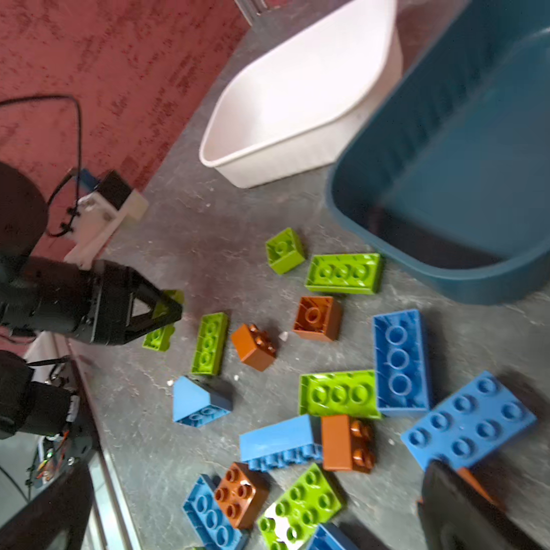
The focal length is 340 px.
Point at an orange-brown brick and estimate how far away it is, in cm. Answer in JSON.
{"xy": [251, 342], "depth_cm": 30.3}
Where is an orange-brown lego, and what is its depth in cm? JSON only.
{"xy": [241, 494], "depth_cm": 26.0}
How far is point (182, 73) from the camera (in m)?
0.708
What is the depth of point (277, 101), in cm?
48.2
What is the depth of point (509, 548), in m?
0.063
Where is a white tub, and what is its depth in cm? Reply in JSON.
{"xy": [294, 105], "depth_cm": 46.7}
